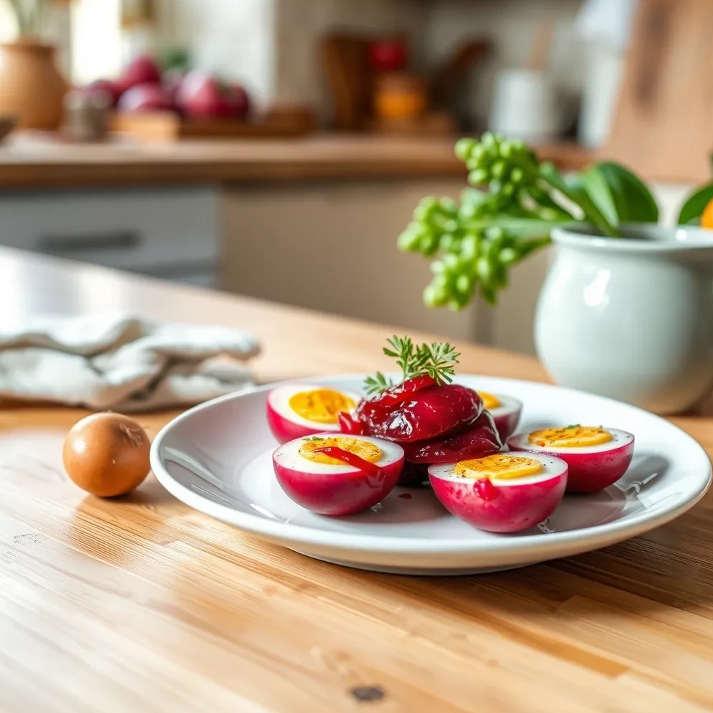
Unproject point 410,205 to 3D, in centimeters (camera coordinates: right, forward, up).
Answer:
(14, 281, 40)

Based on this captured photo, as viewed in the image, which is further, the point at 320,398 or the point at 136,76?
the point at 136,76

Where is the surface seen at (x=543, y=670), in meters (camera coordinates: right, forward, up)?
(0.08, 0.44, -0.13)

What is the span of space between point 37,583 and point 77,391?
32cm

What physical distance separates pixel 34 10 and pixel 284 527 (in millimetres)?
2781

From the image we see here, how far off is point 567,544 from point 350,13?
11.2ft

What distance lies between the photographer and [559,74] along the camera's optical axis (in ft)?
11.6

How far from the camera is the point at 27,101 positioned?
9.41 ft

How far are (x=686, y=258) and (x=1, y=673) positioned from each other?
58 centimetres

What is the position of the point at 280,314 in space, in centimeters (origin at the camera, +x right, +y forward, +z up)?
(-9, 122, 5)

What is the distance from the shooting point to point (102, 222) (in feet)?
7.48

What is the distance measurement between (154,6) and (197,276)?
60.4 inches

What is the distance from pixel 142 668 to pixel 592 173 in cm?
65

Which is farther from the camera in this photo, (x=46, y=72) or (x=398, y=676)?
(x=46, y=72)

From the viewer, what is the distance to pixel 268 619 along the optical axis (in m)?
0.48

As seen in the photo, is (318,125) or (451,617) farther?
(318,125)

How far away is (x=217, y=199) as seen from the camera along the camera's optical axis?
2.45 metres

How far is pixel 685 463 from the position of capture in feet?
1.95

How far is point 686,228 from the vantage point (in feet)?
2.88

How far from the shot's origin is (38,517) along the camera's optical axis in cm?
61

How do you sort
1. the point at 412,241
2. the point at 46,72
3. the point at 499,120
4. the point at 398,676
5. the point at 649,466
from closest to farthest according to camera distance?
the point at 398,676 < the point at 649,466 < the point at 412,241 < the point at 46,72 < the point at 499,120

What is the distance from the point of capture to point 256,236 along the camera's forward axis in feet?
8.31

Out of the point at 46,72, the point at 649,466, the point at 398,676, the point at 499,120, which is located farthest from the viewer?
the point at 499,120
